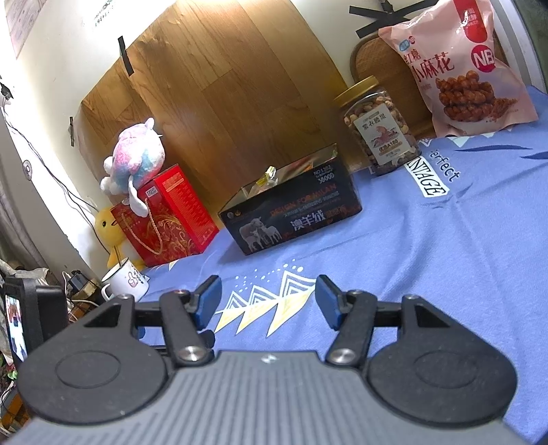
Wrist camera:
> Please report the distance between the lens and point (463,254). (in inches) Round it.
7
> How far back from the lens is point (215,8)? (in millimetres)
372
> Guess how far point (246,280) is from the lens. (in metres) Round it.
0.34
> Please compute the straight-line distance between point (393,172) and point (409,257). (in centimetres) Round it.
21
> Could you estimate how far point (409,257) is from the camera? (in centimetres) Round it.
20
